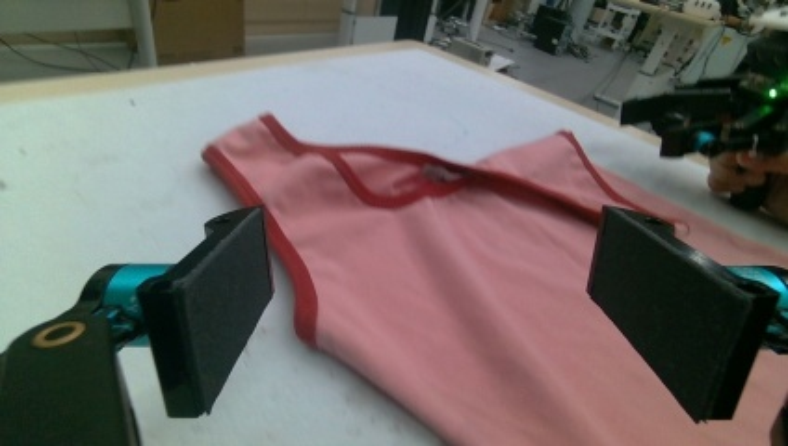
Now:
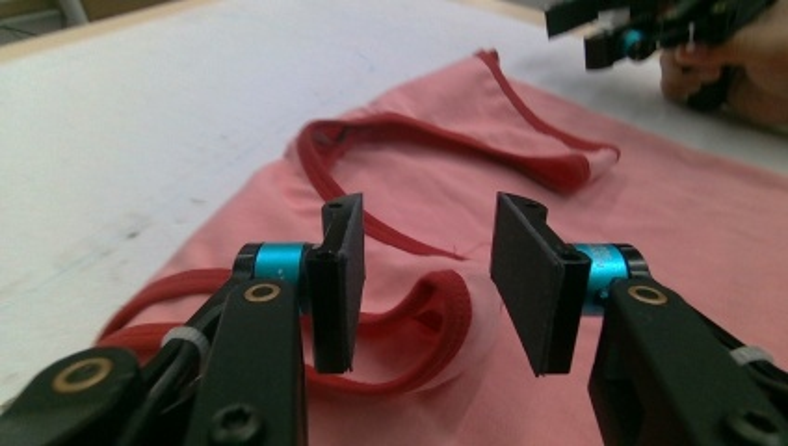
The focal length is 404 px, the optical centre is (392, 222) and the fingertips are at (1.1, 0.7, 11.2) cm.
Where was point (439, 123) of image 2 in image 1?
[539, 183]
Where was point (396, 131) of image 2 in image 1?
[505, 183]
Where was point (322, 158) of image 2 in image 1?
[438, 193]
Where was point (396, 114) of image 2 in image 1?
[506, 170]
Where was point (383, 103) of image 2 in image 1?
[493, 161]
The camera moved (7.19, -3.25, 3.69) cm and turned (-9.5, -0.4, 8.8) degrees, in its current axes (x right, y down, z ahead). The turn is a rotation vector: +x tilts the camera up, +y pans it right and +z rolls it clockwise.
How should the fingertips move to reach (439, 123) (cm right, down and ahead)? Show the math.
Same point in image 1: (539, 183)
Lens distortion: small
Without the rotation = (539, 183) rotated by (9.5, 0.4, -8.8) degrees = (534, 90)
Shift in x = 534 − 439 = 95 px
Pixels from centre = 534 − 392 = 142 px
Depth = (focal length × move right − pixels from centre × move ahead) ÷ shift = (404 × 7.19 − 142 × 3.69) ÷ 95 = (2904.76 − 523.98) ÷ 95 = 2380.78 ÷ 95 = 25.1 cm
Right of the camera = (x − centre x) × depth ÷ focal length = (439 − 392) × 25.1 ÷ 404 = 2.9 cm
Down from the camera = (y − centre y) × depth ÷ focal length = (123 − 222) × 25.1 ÷ 404 = -6.2 cm
From the fingertips = (right, down, depth) − fingertips = (2.9, -6.2, 25.1) − (1.1, 0.7, 11.2) = (1.8, -6.9, 13.9) cm
Between the fingers? no
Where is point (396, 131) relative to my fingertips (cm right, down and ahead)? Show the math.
Same point in image 1: (505, 183)
Lens distortion: small
Without the rotation = (505, 183) rotated by (9.5, 0.4, -8.8) degrees = (499, 96)
Shift in x = 499 − 396 = 103 px
Pixels from centre = 499 − 392 = 107 px
Depth = (focal length × move right − pixels from centre × move ahead) ÷ shift = (404 × 7.19 − 107 × 3.69) ÷ 103 = (2904.76 − 394.83) ÷ 103 = 2509.93 ÷ 103 = 24.4 cm
Right of the camera = (x − centre x) × depth ÷ focal length = (396 − 392) × 24.4 ÷ 404 = 0.2 cm
Down from the camera = (y − centre y) × depth ÷ focal length = (131 − 222) × 24.4 ÷ 404 = -5.5 cm
From the fingertips = (right, down, depth) − fingertips = (0.2, -5.5, 24.4) − (1.1, 0.7, 11.2) = (-0.9, -6.2, 13.2) cm
Between the fingers? no
